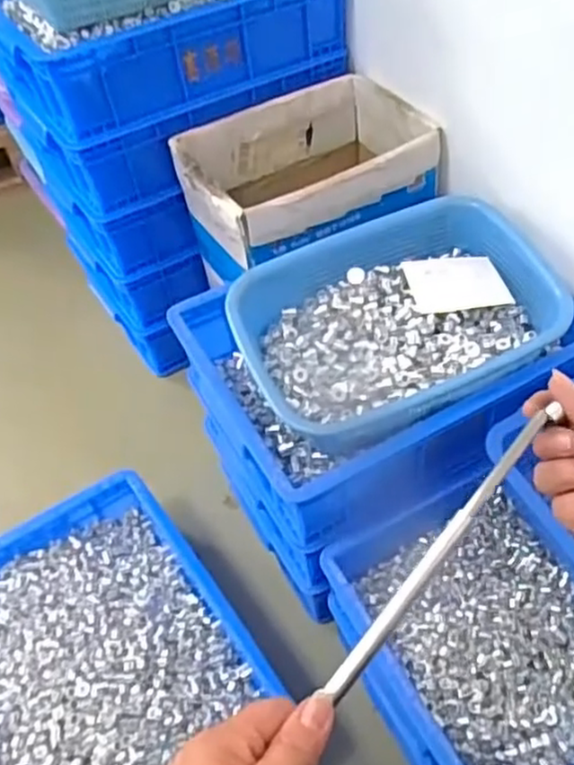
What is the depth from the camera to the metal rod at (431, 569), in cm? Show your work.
Opposite edges: (557, 404), (327, 697)
Real span across the line of sight ≈ 20.4 cm
Span in pixels = √((557 − 327)² + (697 − 404)²) = 372 px
Focal length ≈ 700 px
Depth = focal length × real span / span in pixels = 700 × 20.4 / 372 = 38.4 cm
